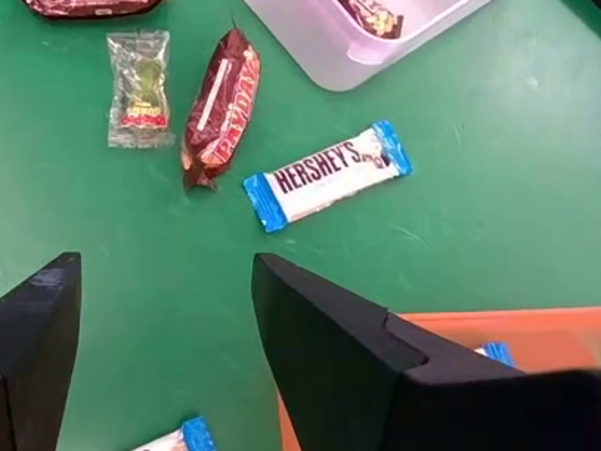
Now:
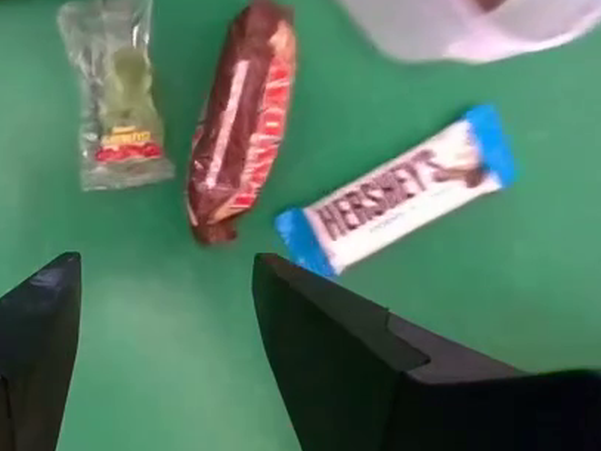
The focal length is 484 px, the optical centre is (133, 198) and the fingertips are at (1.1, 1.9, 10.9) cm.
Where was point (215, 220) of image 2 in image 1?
[202, 161]
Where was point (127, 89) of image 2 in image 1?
[148, 82]
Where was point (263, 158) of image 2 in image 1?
[236, 123]
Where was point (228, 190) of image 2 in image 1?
[212, 134]
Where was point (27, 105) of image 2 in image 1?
[78, 89]
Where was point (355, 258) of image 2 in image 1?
[301, 209]
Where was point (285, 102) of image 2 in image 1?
[251, 95]
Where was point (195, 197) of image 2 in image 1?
[188, 145]
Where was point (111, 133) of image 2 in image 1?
[134, 105]
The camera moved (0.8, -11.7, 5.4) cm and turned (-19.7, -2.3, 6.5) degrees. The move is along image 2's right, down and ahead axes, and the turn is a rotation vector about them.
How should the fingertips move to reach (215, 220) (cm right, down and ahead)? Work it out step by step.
In image 1: (202, 161)
Lens distortion: small
Without the rotation = (202, 161) rotated by (19.7, 2.3, -6.5) degrees = (214, -29)
Shift in y = -29 − 220 = -249 px
Pixels from centre = -29 − 198 = -227 px
Depth = (focal length × move down − pixels from centre × move ahead) / shift = (484 × (-11.7) − (-227) × 5.4) / (-249) = (-5662.8 − (-1225.8)) / (-249) = -4437 / (-249) = 17.8 cm
Right of the camera = (x − centre x) × depth / focal length = (215 − 133) × 17.8 / 484 = 3.0 cm
Down from the camera = (y − centre y) × depth / focal length = (220 − 198) × 17.8 / 484 = 0.8 cm
Offset = (right, down, depth) − fingertips = (3.0, 0.8, 17.8) − (1.1, 1.9, 10.9) = (1.9, -1.1, 6.9) cm
Between the fingers? no
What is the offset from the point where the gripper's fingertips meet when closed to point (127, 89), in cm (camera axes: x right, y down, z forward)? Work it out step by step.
In image 1: (148, 82)
Lens distortion: small
Without the rotation = (148, 82) rotated by (19.7, 2.3, -6.5) degrees = (146, -121)
Shift in y = -121 − 89 = -210 px
Pixels from centre = -121 − 198 = -319 px
Depth = (focal length × move down − pixels from centre × move ahead) / shift = (484 × (-11.7) − (-319) × 5.4) / (-210) = (-5662.8 − (-1722.6)) / (-210) = -3940.2 / (-210) = 18.8 cm
Right of the camera = (x − centre x) × depth / focal length = (127 − 133) × 18.8 / 484 = -0.2 cm
Down from the camera = (y − centre y) × depth / focal length = (89 − 198) × 18.8 / 484 = -4.2 cm
Offset = (right, down, depth) − fingertips = (-0.2, -4.2, 18.8) − (1.1, 1.9, 10.9) = (-1.3, -6.1, 7.9) cm
Between the fingers? no
